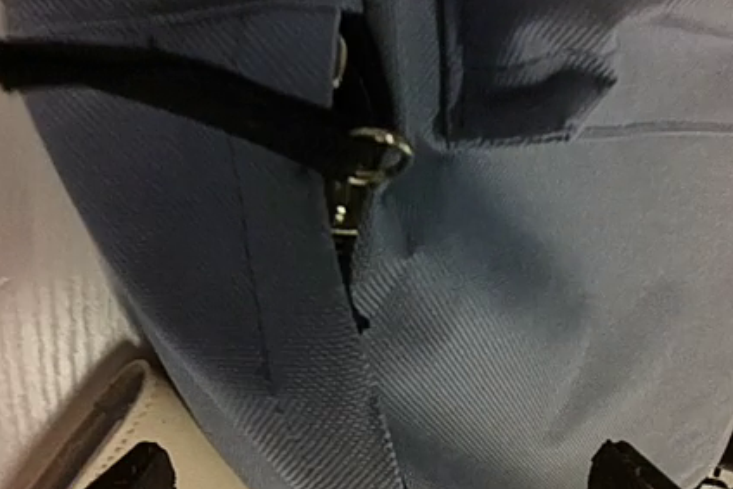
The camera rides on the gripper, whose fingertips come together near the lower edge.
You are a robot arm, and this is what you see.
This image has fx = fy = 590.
The black strap at (165, 87) lies to the gripper's left.
The black strap at (165, 87) lies ahead of the gripper tips, along the gripper axis, by 0.037 meters.
For the jaws to point directly at the black strap at (165, 87), the camera frame direction is up.
